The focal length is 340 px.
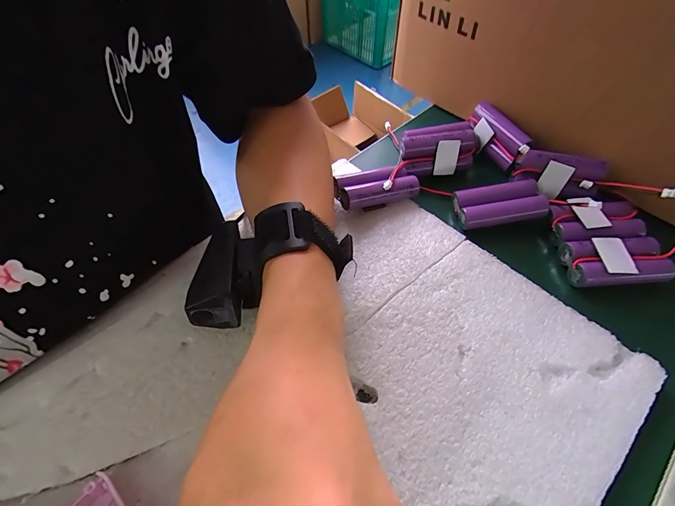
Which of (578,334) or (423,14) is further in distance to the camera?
(423,14)

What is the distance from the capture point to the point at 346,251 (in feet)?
0.675

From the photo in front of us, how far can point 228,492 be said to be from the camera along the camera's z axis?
0.381 feet

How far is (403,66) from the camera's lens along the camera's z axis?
38.3 centimetres

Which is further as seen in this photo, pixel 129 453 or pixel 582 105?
pixel 582 105

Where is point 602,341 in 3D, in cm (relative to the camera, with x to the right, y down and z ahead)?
(16.7, 5.6, 21.3)

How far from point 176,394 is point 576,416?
0.226 meters

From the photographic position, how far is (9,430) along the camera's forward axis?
0.180 m

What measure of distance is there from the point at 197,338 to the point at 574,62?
297mm

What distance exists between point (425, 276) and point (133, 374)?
19.6 centimetres

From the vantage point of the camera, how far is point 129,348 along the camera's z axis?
0.684 feet

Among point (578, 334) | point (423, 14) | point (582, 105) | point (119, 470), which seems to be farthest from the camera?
point (423, 14)

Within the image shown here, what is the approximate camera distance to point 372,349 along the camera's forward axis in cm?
21.4

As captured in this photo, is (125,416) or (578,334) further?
(578,334)

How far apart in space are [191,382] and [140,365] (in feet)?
0.107

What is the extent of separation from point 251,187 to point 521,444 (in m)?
0.225

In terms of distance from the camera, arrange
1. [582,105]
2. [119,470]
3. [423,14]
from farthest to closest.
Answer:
1. [423,14]
2. [582,105]
3. [119,470]

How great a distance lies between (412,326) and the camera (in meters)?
0.221

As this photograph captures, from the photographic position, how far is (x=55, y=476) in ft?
0.549

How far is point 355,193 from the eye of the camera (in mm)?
259

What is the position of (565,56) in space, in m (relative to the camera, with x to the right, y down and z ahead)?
(0.148, -0.127, 0.220)

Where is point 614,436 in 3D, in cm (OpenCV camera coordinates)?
(14.8, 9.8, 18.1)

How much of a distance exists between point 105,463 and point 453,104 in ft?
1.336
